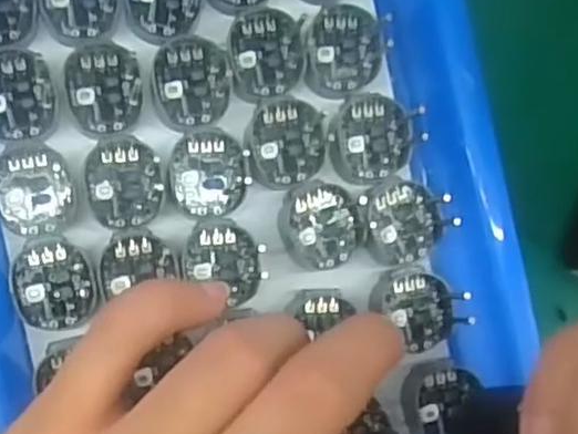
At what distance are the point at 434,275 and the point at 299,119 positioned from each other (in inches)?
2.65

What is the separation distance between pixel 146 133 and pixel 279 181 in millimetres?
45

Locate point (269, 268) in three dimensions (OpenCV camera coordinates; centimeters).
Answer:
(-0.7, 1.7, 25.1)

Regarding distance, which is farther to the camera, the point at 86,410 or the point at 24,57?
the point at 24,57

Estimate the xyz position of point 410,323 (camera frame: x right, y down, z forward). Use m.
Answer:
(0.040, 0.035, 0.253)

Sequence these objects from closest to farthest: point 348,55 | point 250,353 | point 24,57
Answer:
point 250,353 → point 24,57 → point 348,55

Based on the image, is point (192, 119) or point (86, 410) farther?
point (192, 119)

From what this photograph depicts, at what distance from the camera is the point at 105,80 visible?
0.783ft

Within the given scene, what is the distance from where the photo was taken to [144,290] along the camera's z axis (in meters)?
0.185

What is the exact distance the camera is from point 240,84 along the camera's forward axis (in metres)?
0.247

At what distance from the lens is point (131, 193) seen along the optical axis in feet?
0.773

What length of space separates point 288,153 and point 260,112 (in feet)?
0.052

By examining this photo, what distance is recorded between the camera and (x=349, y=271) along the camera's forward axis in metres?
0.258

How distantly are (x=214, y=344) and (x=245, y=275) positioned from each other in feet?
0.252

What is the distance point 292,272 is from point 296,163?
36mm

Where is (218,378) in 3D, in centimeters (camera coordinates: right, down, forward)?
(-1.5, 3.5, 16.1)

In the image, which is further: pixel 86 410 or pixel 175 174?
pixel 175 174

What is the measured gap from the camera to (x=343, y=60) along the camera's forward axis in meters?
0.258

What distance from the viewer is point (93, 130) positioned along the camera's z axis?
23.4 centimetres

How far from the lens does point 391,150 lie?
25.6 centimetres

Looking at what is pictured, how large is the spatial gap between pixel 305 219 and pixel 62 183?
77mm

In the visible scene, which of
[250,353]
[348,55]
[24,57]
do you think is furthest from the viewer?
[348,55]

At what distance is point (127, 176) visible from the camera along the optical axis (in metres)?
0.236
